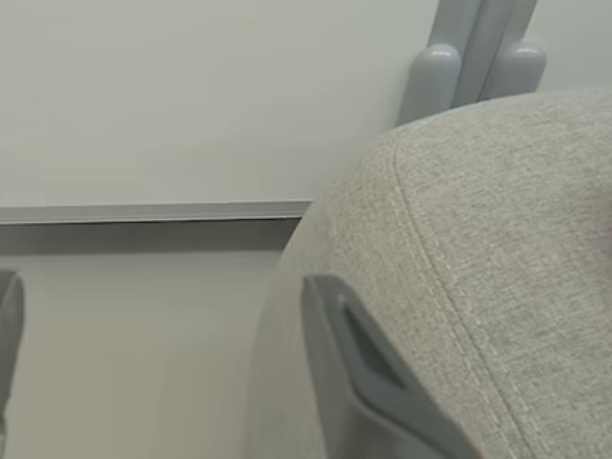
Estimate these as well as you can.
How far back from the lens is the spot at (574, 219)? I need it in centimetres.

26 cm.

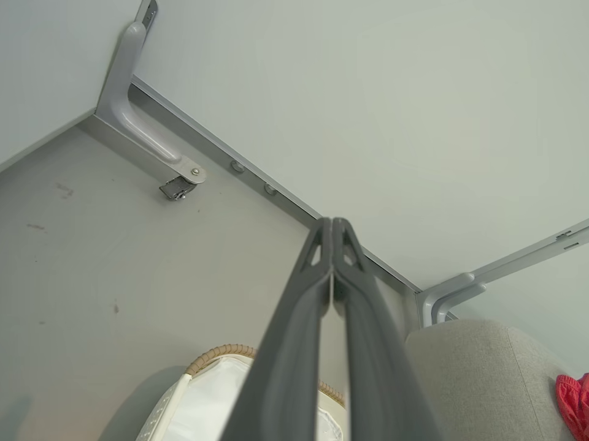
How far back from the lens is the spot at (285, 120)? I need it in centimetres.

59 cm.

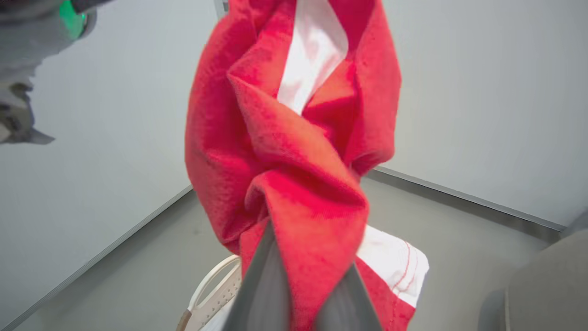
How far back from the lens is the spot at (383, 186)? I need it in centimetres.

73 cm.

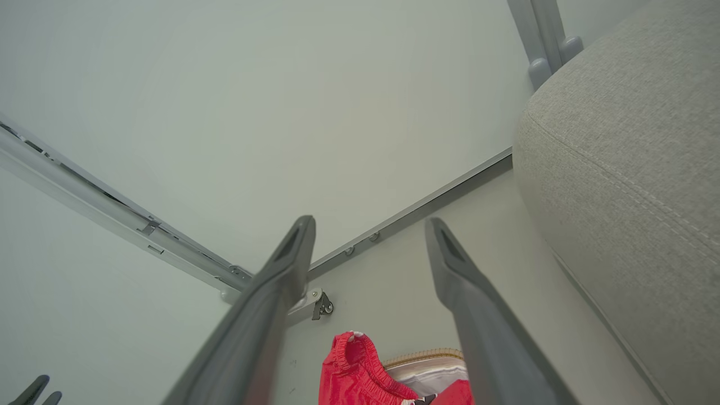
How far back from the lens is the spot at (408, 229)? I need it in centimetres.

80 cm.

